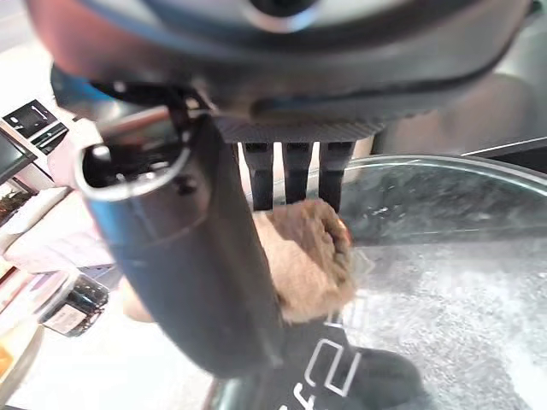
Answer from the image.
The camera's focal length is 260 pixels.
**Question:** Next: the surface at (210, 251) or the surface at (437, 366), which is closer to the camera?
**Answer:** The surface at (210, 251)

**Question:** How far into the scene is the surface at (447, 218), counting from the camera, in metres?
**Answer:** 0.159 meters

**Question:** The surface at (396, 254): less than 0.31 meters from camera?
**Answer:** Yes

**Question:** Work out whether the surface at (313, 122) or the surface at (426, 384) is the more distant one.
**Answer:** The surface at (426, 384)

